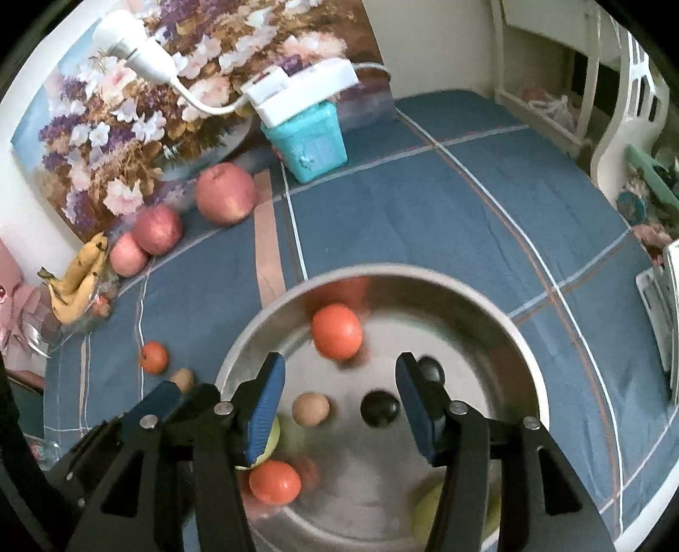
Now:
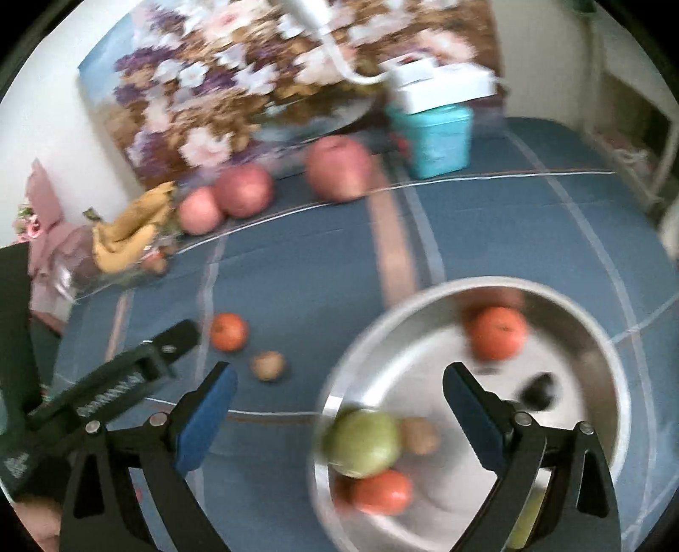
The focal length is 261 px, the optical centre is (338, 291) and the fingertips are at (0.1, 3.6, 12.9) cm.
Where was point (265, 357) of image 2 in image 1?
[176, 373]
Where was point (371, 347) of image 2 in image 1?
[238, 353]
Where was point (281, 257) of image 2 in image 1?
[187, 285]
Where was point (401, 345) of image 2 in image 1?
[268, 346]
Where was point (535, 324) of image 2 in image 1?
[405, 305]
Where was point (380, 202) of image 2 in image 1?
[264, 216]
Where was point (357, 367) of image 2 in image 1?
[236, 372]
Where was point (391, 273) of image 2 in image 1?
[269, 281]
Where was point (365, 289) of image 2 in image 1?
[250, 300]
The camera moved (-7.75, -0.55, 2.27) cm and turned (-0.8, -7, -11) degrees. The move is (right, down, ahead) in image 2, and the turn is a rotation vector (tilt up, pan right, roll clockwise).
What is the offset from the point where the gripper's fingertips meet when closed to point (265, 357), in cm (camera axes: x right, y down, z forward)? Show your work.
Match in image 1: (176, 373)
Lens distortion: too large to triangulate
Depth ≈ 19.6 cm
Right of the camera ≈ -5.7 cm
Down from the camera ≈ 5.2 cm
From the fingertips = (right, down, depth) − fingertips = (-5.7, 5.2, 19.6) − (0.1, 3.6, 12.9) = (-5.8, 1.6, 6.7) cm
Between the fingers? no
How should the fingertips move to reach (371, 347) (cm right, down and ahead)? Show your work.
Match in image 1: (238, 353)
Lens distortion: too large to triangulate
Depth ≈ 16.6 cm
Right of the camera = (x − centre x) × depth ÷ focal length = (371 − 338) × 16.6 ÷ 261 = 2.1 cm
Down from the camera = (y − centre y) × depth ÷ focal length = (347 − 291) × 16.6 ÷ 261 = 3.6 cm
From the fingertips = (right, down, depth) − fingertips = (2.1, 3.6, 16.6) − (0.1, 3.6, 12.9) = (2.0, 0.0, 3.7) cm
Between the fingers? no
